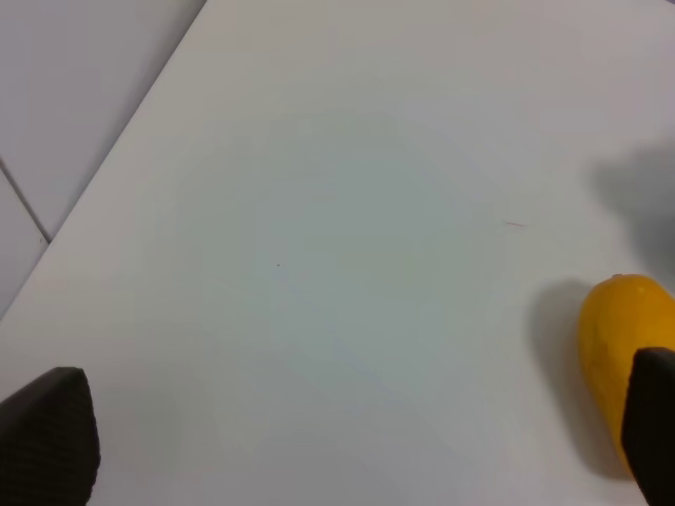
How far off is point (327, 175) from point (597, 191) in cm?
15.7

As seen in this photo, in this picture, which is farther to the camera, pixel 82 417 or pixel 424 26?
pixel 424 26

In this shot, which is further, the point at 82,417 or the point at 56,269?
the point at 56,269

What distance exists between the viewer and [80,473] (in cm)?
11.2

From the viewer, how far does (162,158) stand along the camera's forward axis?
368 millimetres

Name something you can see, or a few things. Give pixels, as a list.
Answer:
- mango (617, 357)

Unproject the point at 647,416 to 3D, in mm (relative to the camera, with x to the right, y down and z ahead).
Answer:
(55, 28, 113)

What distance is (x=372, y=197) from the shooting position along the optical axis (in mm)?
358

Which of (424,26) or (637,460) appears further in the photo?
(424,26)

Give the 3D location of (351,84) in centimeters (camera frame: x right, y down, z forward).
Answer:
(1.1, -11.0, 40.8)

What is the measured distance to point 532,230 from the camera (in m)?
0.353

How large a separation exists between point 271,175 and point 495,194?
0.129m

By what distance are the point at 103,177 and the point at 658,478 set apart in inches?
12.67

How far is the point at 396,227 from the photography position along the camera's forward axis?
34.9 cm

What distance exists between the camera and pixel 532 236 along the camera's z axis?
1.150ft

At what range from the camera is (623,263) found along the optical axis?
34.4 centimetres

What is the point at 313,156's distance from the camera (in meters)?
0.373

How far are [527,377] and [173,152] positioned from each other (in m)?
0.230
